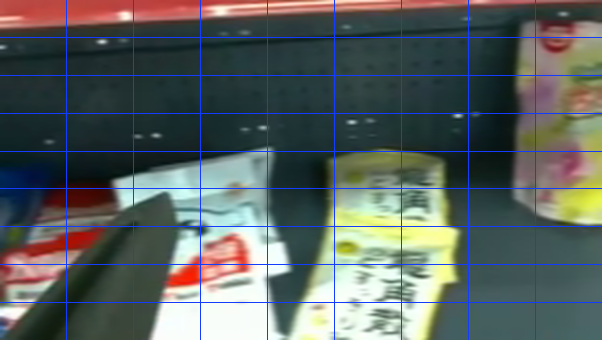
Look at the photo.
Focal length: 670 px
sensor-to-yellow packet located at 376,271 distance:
65.1 centimetres
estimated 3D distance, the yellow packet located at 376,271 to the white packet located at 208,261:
16.4 centimetres
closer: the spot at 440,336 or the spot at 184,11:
the spot at 184,11
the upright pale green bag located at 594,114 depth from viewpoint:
65.1 centimetres
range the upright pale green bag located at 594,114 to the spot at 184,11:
47.3 centimetres
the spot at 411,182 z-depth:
73.9 centimetres
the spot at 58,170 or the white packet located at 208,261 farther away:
the spot at 58,170
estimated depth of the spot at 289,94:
74.6 centimetres
